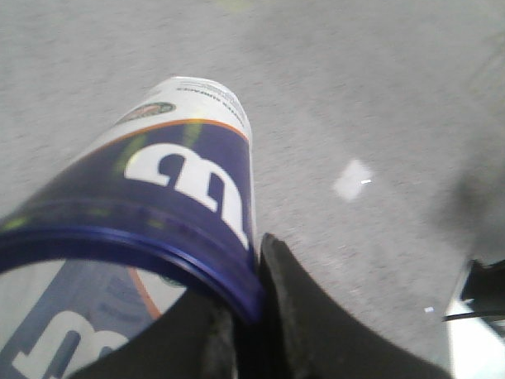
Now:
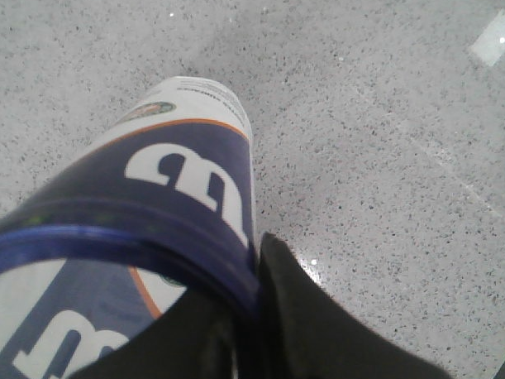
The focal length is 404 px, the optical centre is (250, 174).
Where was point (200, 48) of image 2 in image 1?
hidden
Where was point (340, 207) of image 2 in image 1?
hidden
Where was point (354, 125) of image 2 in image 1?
hidden
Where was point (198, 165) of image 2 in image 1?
moved
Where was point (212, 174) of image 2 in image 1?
moved
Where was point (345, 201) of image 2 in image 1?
hidden
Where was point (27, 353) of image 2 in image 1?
moved
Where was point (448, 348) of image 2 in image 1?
out of view
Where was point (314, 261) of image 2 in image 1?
hidden
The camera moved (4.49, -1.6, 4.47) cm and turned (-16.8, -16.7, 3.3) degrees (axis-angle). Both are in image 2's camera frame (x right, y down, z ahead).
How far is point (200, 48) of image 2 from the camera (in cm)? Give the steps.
Same point in image 1: hidden, so can't triangulate
Depth by eye ~ 30.6 cm
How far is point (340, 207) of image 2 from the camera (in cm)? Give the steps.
Same point in image 1: hidden, so can't triangulate
Depth by eye ~ 29.7 cm
